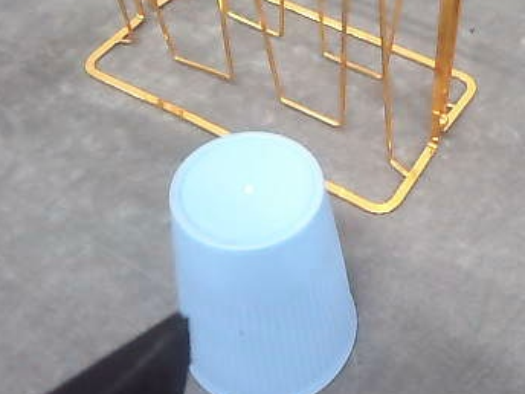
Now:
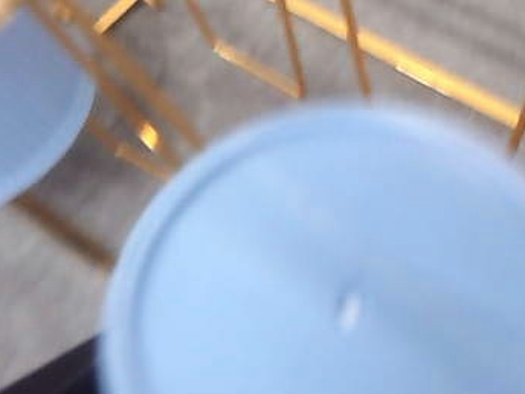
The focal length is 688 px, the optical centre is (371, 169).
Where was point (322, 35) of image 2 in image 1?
[288, 13]
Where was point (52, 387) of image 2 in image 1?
on the gripper
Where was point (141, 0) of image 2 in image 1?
out of view
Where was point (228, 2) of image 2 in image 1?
out of view
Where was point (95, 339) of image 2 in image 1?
on the gripper
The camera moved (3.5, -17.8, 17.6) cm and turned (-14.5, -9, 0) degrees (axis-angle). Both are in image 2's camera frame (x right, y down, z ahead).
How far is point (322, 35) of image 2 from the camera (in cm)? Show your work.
In image 1: (288, 13)
Lens distortion: small
Corrected for the turn = (288, 13) rotated by (14.5, 9, 0) degrees = (394, -184)
Parallax in y = -184 - 35 = -219 px
Pixels from centre = -184 - 169 = -353 px
Depth = (focal length * move down - pixels from centre * move ahead) / parallax = (688 * (-17.8) - (-353) * 17.6) / (-219) = (-12246.4 - (-6212.8)) / (-219) = -6033.6 / (-219) = 27.6 cm
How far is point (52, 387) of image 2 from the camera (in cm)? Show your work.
In image 1: it moves with the camera, so can't triangulate
Depth: about 9.5 cm
